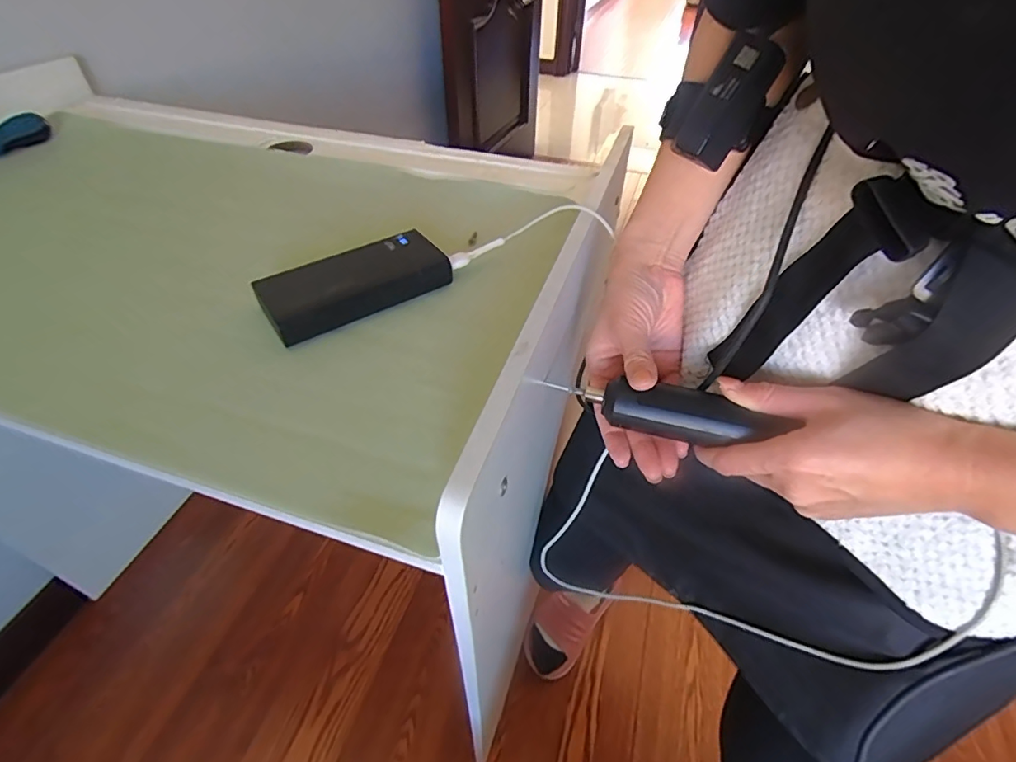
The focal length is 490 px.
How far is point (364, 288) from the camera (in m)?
0.381
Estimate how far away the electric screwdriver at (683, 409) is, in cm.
32.0
